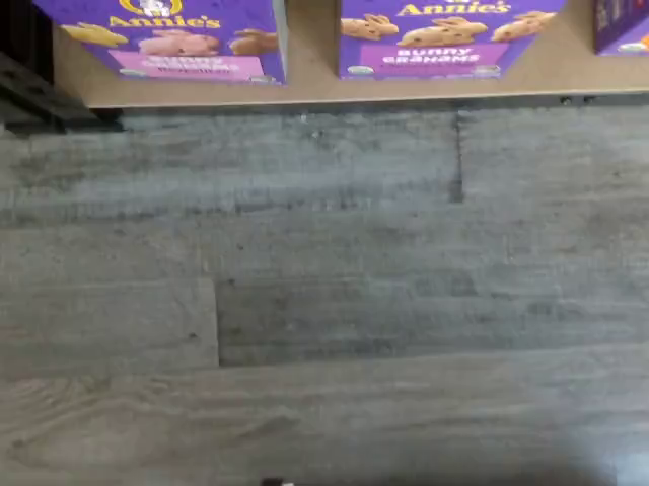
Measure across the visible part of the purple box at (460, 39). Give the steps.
Physical size ≈ 13.4 cm
Endpoints: (341, 39), (532, 39)
Apparent size = 532 - 341 = 191 px
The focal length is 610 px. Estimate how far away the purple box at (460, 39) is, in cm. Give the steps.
Distance = focal length · physical size / apparent size = 610 · 13.4 / 191 = 42.8 cm
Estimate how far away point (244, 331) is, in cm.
57.6
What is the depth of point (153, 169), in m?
0.58
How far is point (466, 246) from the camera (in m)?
0.58
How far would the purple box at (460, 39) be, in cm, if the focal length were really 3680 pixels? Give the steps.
Distance = focal length · physical size / apparent size = 3680 · 13.4 / 191 = 258.2 cm
